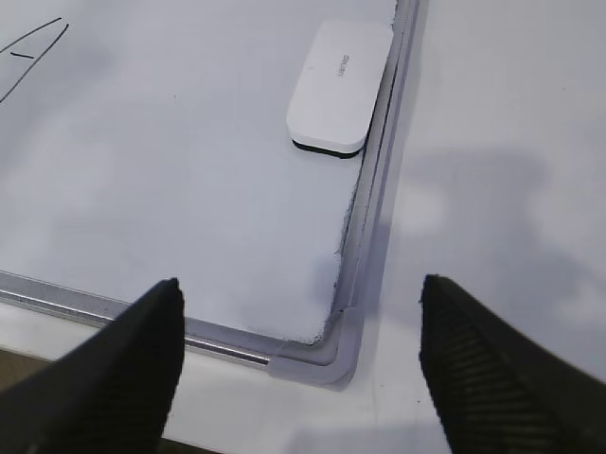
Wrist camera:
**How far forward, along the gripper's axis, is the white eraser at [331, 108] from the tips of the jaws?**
24.8 cm

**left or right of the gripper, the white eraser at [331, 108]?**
Right

